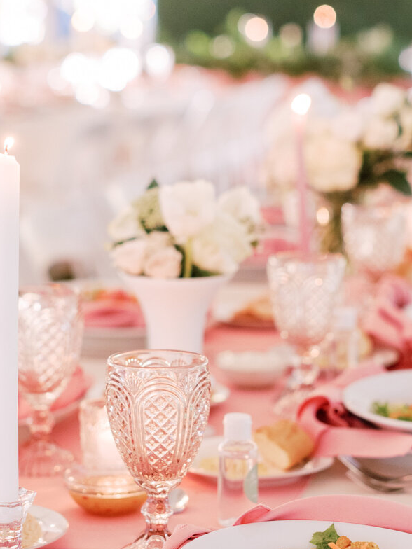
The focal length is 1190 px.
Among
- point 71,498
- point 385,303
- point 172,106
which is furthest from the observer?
point 172,106

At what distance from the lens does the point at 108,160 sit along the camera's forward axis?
6.41 m

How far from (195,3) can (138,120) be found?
6.41m

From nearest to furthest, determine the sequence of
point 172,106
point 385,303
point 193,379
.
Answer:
point 193,379
point 385,303
point 172,106

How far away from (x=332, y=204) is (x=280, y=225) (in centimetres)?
63

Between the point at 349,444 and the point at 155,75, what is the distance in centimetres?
771

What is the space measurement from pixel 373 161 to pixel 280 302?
69cm

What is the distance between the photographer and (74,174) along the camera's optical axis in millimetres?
5813

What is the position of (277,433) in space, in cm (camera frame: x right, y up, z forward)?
(7, -17, 123)

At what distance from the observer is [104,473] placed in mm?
1185

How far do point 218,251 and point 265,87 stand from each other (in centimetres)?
732

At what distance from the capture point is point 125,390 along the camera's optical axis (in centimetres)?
93

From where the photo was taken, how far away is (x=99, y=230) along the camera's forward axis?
320 cm

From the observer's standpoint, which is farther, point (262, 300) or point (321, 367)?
point (262, 300)

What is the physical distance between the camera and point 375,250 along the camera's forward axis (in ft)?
6.60

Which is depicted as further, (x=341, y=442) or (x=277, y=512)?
(x=341, y=442)

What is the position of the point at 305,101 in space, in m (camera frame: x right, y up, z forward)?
(0.14, 0.25, 1.71)

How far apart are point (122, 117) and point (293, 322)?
5.07 meters

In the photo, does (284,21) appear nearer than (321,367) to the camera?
No

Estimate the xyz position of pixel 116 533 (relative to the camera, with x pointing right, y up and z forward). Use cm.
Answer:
(-8, -24, 108)

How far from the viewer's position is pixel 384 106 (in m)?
2.14

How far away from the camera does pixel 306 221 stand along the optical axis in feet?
5.55

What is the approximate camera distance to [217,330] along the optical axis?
1.94 m
